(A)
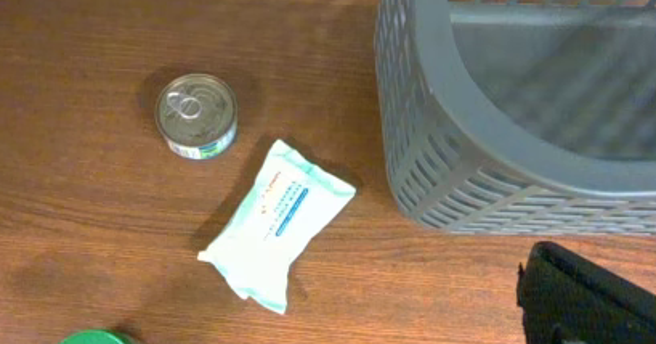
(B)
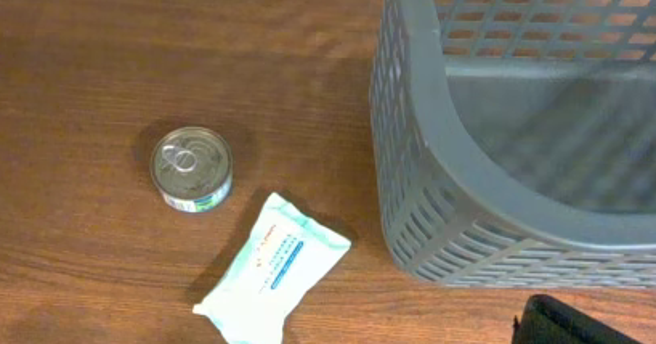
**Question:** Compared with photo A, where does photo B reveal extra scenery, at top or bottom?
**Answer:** top

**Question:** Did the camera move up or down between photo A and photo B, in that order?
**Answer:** up

